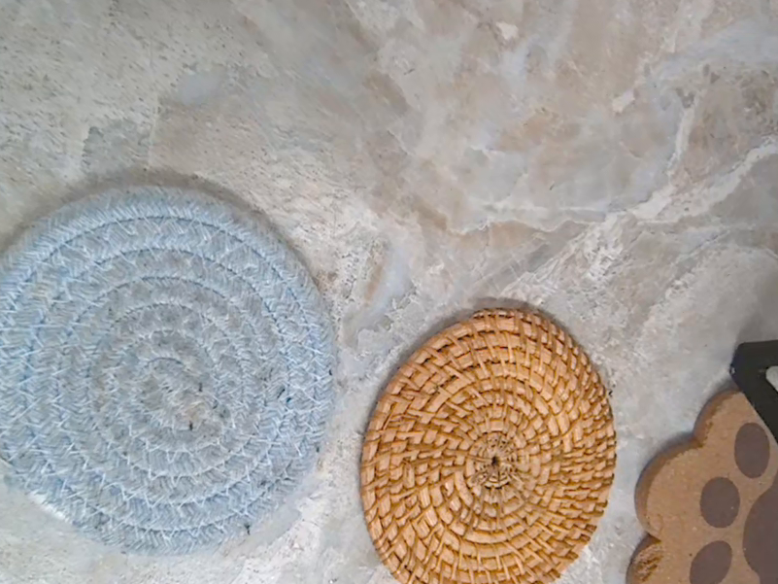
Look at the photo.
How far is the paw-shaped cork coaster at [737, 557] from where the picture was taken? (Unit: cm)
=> About 28.7 cm.
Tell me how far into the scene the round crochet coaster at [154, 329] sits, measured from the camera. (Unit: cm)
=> It's 19.5 cm away.
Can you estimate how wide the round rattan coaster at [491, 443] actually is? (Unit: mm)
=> I'd put it at 104 mm.
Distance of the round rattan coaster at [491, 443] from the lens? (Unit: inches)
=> It's roughly 9.5 in from the lens.
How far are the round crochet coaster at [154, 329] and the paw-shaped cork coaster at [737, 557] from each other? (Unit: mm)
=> 261 mm
